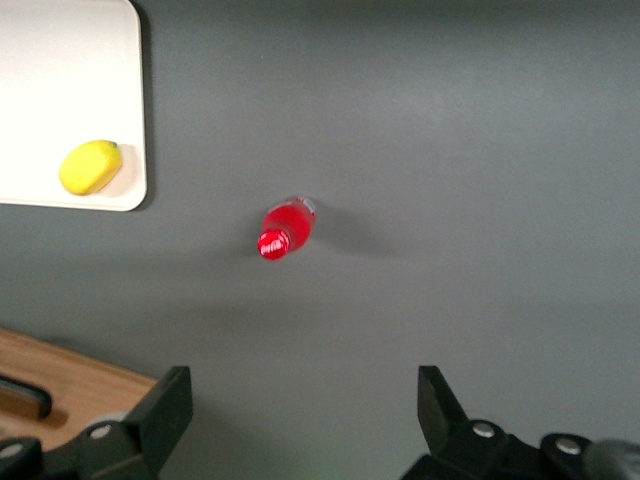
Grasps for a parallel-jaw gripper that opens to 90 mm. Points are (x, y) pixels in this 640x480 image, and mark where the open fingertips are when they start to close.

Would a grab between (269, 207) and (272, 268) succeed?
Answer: Yes

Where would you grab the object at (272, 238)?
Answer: [[277, 197], [289, 275]]

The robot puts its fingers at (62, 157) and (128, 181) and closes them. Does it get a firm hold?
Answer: Yes

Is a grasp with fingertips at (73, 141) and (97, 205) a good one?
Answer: Yes

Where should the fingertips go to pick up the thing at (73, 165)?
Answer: [[77, 137], [109, 201]]

